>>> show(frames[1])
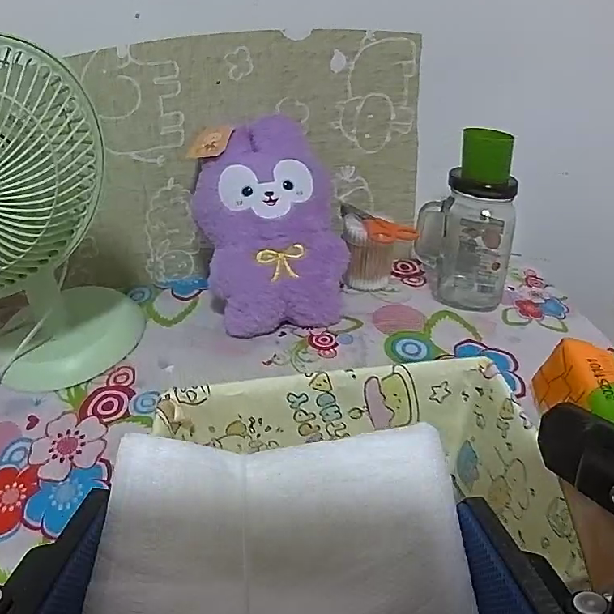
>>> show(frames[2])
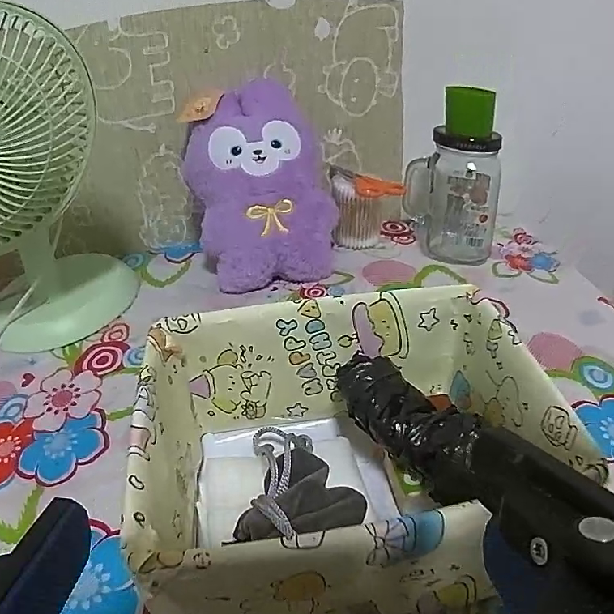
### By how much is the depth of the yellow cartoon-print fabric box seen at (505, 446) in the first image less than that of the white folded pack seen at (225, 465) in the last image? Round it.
5 cm

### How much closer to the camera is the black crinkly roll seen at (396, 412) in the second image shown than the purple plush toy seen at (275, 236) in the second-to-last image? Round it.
19 cm

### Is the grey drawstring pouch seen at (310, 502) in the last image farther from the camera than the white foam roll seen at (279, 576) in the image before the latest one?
Yes

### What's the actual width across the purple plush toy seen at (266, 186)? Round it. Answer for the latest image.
Approx. 14 cm

